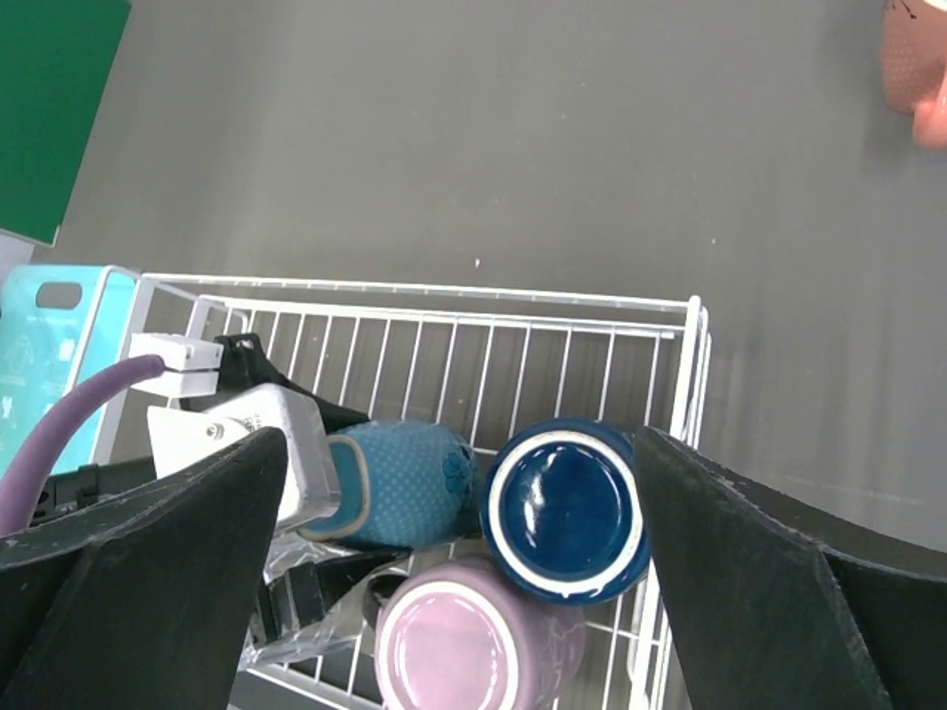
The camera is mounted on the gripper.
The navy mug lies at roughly 10.1 inches from the camera.
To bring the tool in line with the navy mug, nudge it right.
